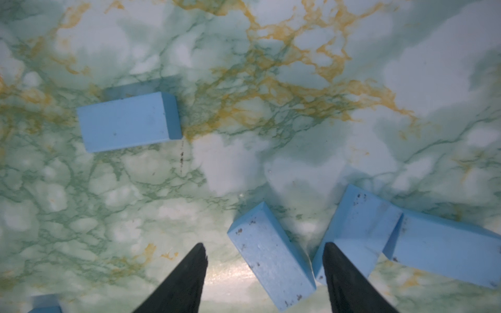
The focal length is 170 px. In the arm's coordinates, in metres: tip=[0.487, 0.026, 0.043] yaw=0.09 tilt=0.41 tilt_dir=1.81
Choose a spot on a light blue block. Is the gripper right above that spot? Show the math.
Light blue block: at (364, 221)
Going straight down, the gripper lands at: (262, 237)
Error right in the picture ≈ 0.060 m
Error up in the picture ≈ 0.013 m
Picture right, in the arm's axes = (cos(yaw), sin(yaw)) = (cos(0.09), sin(0.09)) = (0.996, 0.090)
Picture up, in the arm's axes = (-sin(yaw), cos(yaw)) = (-0.090, 0.996)
Move = error right · picture right + error up · picture up = 0.060 · (0.996, 0.090) + 0.013 · (-0.090, 0.996) = (0.059, 0.018) m
Goal = tip + move = (0.487, 0.026) + (0.059, 0.018) = (0.546, 0.044) m
Distance to move = √(0.059² + 0.018²) = 0.062 m
Lined up (within 0.02 m)? 0.062 ≥ 0.02, so no
